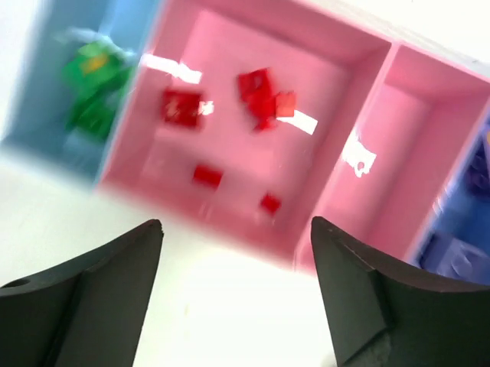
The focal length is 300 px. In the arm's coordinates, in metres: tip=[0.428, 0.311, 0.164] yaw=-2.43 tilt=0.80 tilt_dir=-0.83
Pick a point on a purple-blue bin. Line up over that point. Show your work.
Purple-blue bin: at (467, 229)
Going straight down, the gripper lands at: (244, 196)
Offset right in the picture ≈ 0.194 m
Offset up in the picture ≈ -0.029 m
Picture right, in the arm's axes = (cos(yaw), sin(yaw)) = (cos(-2.43), sin(-2.43)) = (-0.757, -0.653)
Picture up, in the arm's axes = (-sin(yaw), cos(yaw)) = (0.653, -0.757)
Move = offset right × picture right + offset up × picture up = 0.194 × (-0.757, -0.653) + (-0.029) × (0.653, -0.757) = (-0.166, -0.105) m
New position = tip + move = (0.428, 0.311) + (-0.166, -0.105) = (0.262, 0.206) m
Distance to move = √((-0.166)² + (-0.105)²) = 0.196 m
Lined up to begin with (within 0.02 m)? 0.196 ≥ 0.02, so no
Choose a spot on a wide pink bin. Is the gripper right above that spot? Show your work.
Wide pink bin: at (321, 115)
Going straight down, the gripper lands at: (244, 196)
Offset right in the picture ≈ 0.068 m
Offset up in the picture ≈ 0.071 m
Picture right, in the arm's axes = (cos(yaw), sin(yaw)) = (cos(-2.43), sin(-2.43)) = (-0.757, -0.653)
Picture up, in the arm's axes = (-sin(yaw), cos(yaw)) = (0.653, -0.757)
Move = offset right × picture right + offset up × picture up = 0.068 × (-0.757, -0.653) + 0.071 × (0.653, -0.757) = (-0.005, -0.098) m
New position = tip + move = (0.428, 0.311) + (-0.005, -0.098) = (0.423, 0.213) m
Distance to move = √((-0.005)² + (-0.098)²) = 0.098 m
Lined up (within 0.02 m)? 0.098 ≥ 0.02, so no
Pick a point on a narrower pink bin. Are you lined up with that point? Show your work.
Narrower pink bin: at (417, 145)
Going straight down, the gripper lands at: (244, 196)
Offset right in the picture ≈ 0.149 m
Offset up in the picture ≈ 0.044 m
Picture right, in the arm's axes = (cos(yaw), sin(yaw)) = (cos(-2.43), sin(-2.43)) = (-0.757, -0.653)
Picture up, in the arm's axes = (-sin(yaw), cos(yaw)) = (0.653, -0.757)
Move = offset right × picture right + offset up × picture up = 0.149 × (-0.757, -0.653) + 0.044 × (0.653, -0.757) = (-0.084, -0.131) m
New position = tip + move = (0.428, 0.311) + (-0.084, -0.131) = (0.344, 0.180) m
Distance to move = √((-0.084)² + (-0.131)²) = 0.156 m
Lined up (within 0.02 m)? 0.156 ≥ 0.02, so no
